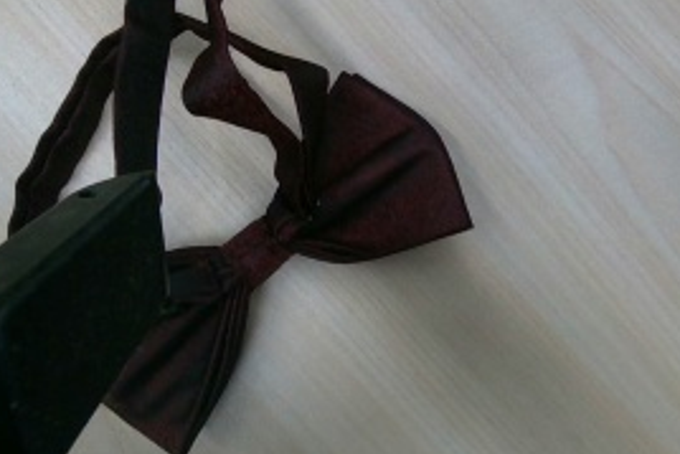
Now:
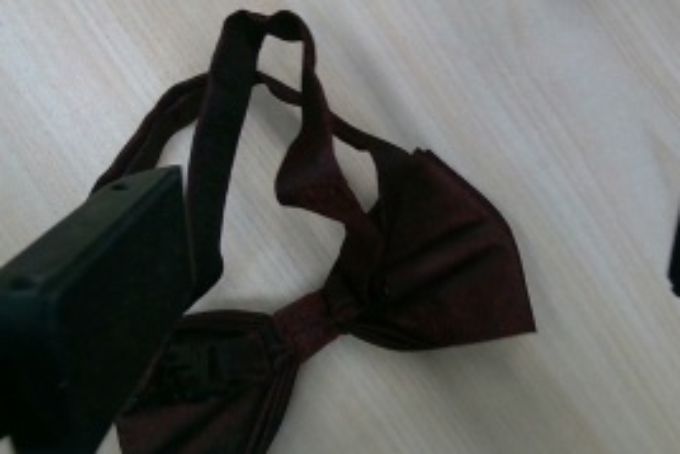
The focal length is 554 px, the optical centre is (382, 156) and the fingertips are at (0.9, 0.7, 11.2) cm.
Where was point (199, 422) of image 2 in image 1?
[163, 352]
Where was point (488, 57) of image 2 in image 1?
out of view
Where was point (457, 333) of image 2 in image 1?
[398, 239]
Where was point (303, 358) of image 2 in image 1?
[255, 283]
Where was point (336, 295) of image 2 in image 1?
[276, 216]
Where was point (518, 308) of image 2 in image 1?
[452, 206]
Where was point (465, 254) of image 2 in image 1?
[396, 163]
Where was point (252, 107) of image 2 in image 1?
[178, 49]
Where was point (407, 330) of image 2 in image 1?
[351, 244]
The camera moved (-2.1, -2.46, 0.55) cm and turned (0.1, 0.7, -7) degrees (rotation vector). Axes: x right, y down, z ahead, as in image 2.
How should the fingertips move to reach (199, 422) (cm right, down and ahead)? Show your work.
In image 1: (163, 352)
Lens distortion: small
With the camera's turn undone = (163, 352) rotated by (-0.1, -0.7, 7) degrees = (133, 325)
Shift in y = 325 − 422 = -97 px
Pixels from centre = 325 − 156 = 169 px
Depth = (focal length × move down − pixels from centre × move ahead) / shift = (554 × (-2.46) − 169 × 0.55) / (-97) = (-1362.84 − 92.95) / (-97) = -1455.79 / (-97) = 15.0 cm
Right of the camera = (x − centre x) × depth / focal length = (199 − 382) × 15.0 / 554 = -5.0 cm
Down from the camera = (y − centre y) × depth / focal length = (422 − 156) × 15.0 / 554 = 7.2 cm
From the fingertips = (right, down, depth) − fingertips = (-5.0, 7.2, 15.0) − (0.9, 0.7, 11.2) = (-5.9, 6.5, 3.8) cm
Between the fingers? no
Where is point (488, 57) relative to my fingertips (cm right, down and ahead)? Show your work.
In image 1: out of view, so can't triangulate
Depth by eye ≈ 17.4 cm
Right of the camera = (x − centre x) × depth / focal length = (488 − 382) × 17.4 / 554 = 3.3 cm
Down from the camera = (y − centre y) × depth / focal length = (57 − 156) × 17.4 / 554 = -3.1 cm
From the fingertips = (right, down, depth) − fingertips = (3.3, -3.1, 17.4) − (0.9, 0.7, 11.2) = (2.4, -3.8, 6.2) cm
Between the fingers? no
